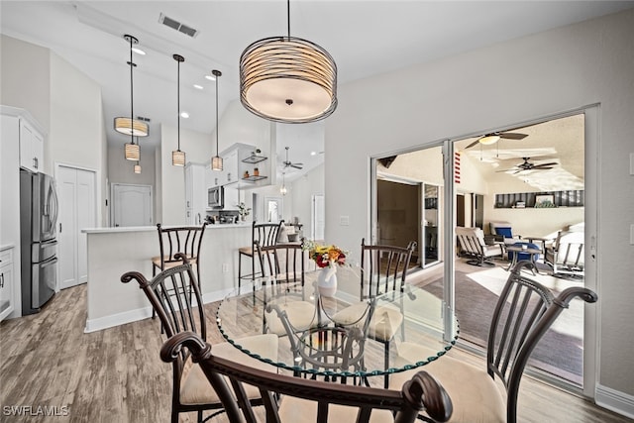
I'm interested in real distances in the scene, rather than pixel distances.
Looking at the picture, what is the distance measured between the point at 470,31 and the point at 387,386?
2.73 metres

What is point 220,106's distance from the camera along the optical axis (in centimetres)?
598

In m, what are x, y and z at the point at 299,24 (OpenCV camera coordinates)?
(-0.16, -1.68, 2.40)

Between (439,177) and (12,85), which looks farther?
(12,85)

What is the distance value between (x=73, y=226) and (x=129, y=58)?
298 centimetres

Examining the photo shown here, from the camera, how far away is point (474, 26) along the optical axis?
220 centimetres

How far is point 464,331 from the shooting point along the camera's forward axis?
2.60 m

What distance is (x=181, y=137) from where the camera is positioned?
689 centimetres

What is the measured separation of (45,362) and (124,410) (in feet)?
3.83

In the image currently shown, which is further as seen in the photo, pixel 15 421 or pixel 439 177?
pixel 439 177

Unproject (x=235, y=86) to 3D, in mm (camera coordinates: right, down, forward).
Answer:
(-1519, -2320, 4984)

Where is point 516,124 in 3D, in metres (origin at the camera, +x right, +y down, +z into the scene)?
(1.65, -0.72, 2.21)

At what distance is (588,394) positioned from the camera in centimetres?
186

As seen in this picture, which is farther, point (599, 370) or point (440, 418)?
point (599, 370)

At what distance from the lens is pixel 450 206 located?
2.65 m

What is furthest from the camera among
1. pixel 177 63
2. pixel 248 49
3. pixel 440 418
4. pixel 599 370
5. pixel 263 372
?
pixel 177 63

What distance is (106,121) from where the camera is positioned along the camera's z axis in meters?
6.51

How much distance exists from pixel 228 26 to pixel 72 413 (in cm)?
318

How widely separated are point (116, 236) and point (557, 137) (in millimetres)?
4326

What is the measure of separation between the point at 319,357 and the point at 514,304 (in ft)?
3.48

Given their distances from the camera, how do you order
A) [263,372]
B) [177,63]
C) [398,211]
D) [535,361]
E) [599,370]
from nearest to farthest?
1. [263,372]
2. [599,370]
3. [535,361]
4. [398,211]
5. [177,63]

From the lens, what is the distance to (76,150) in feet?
15.5

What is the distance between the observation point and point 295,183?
1184 centimetres
